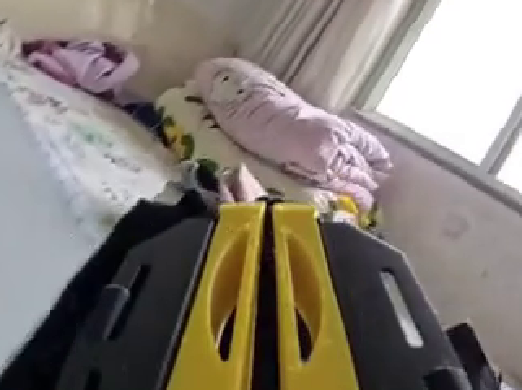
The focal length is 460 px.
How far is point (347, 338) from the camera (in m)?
0.083
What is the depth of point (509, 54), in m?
2.048
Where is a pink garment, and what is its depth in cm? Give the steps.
Pixel: (267, 117)
Endpoints: (270, 162), (305, 101)
Apparent size = √((305 − 270)² + (162 − 101)²) = 70 px
Real size ≈ 26.4 cm
Distance = focal length × real size / apparent size = 460 × 26.4 / 70 = 173.5 cm
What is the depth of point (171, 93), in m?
2.091
